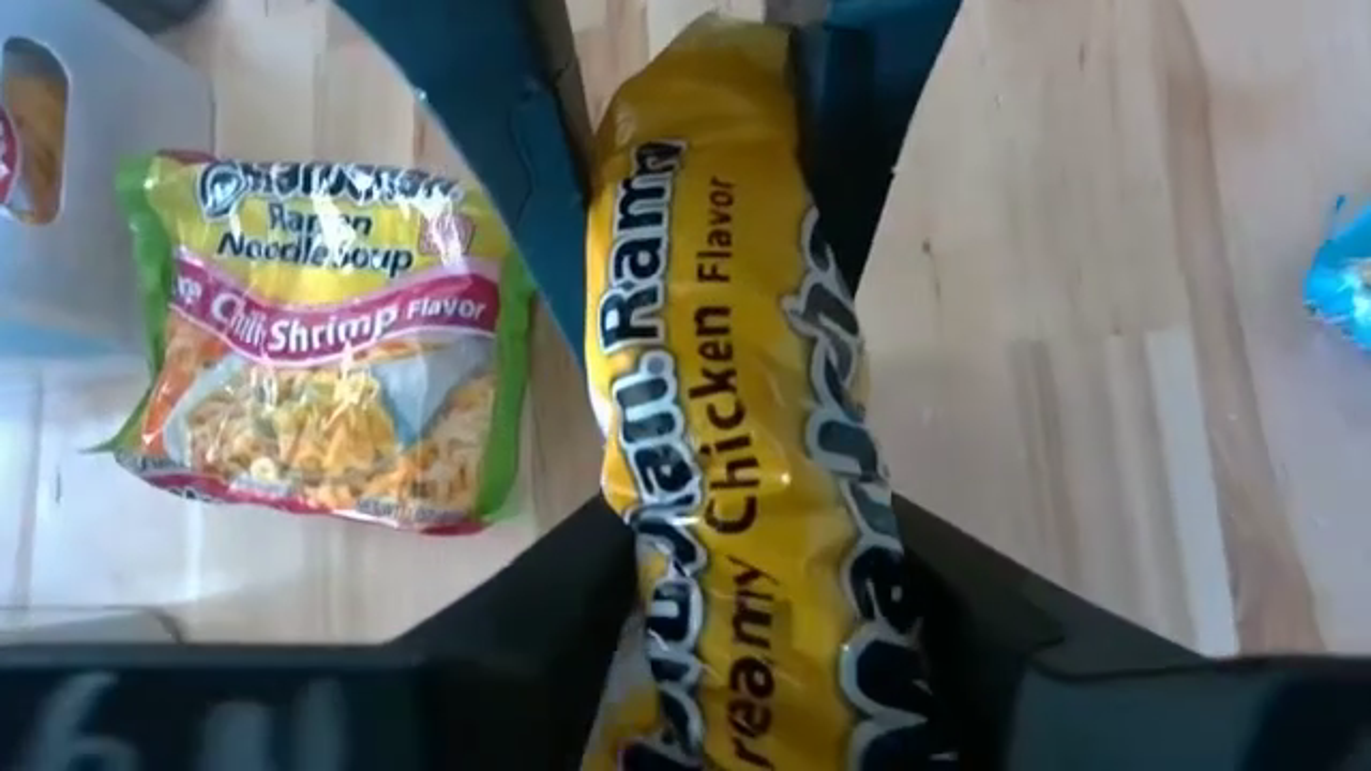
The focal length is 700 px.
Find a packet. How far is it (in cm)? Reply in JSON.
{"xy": [335, 281], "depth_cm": 20.0}
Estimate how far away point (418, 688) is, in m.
0.034
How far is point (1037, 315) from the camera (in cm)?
17.3
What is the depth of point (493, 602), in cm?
6.4
